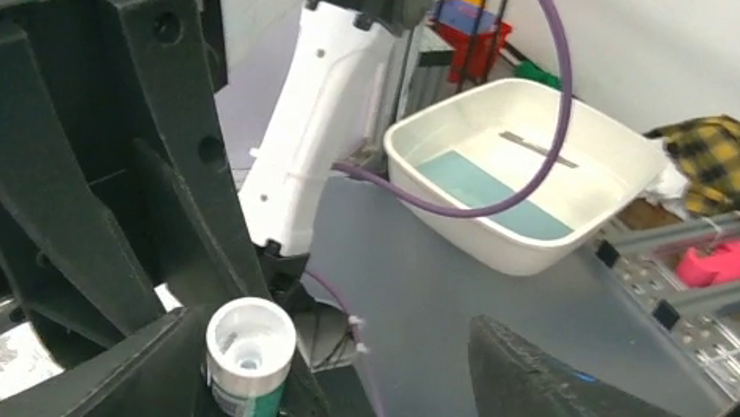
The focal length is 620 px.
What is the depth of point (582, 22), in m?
2.804
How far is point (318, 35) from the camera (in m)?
0.457
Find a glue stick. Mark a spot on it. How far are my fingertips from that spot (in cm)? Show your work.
Where the fingertips would meet: at (332, 324), depth ≈ 14.9 cm
Glue stick: at (250, 334), depth ≈ 14.2 cm
Forward = object depth - fingertip depth = 14.2 - 14.9 = -0.7 cm
Right of the fingertips ≈ -1.9 cm
Down from the fingertips ≈ 0.1 cm
Distance = √(forward² + right² + down²) = √((-0.7)² + (-1.9)² + 0.1²) = 2.0 cm
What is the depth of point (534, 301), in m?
0.718
